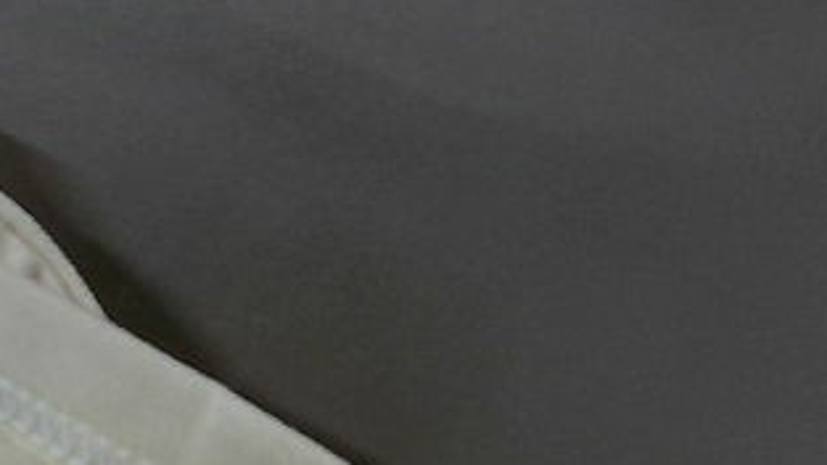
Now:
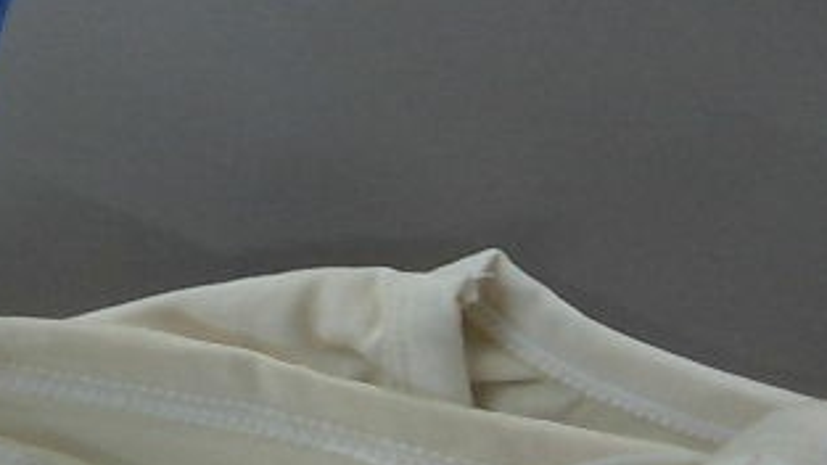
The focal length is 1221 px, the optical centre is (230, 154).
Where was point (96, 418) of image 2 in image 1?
out of view
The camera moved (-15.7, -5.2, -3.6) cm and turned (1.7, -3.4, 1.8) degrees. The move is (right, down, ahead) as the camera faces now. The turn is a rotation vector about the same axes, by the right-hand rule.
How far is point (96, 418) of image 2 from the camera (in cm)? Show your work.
Same point in image 1: out of view, so can't triangulate
Depth by eye ≈ 26.7 cm
